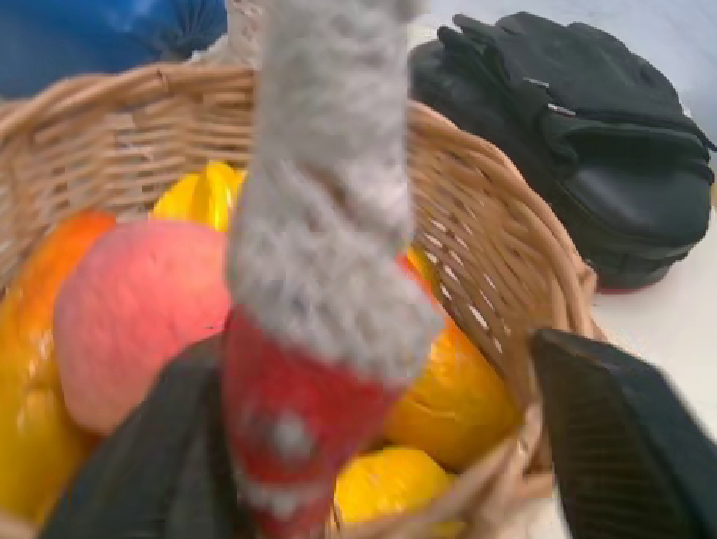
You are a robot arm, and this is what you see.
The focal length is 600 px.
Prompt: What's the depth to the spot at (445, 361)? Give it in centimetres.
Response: 19

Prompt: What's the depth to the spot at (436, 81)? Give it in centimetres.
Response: 40

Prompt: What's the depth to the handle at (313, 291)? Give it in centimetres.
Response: 6

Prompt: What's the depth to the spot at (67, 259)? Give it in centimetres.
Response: 18

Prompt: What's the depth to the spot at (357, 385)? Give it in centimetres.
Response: 6

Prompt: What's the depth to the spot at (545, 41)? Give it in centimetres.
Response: 41

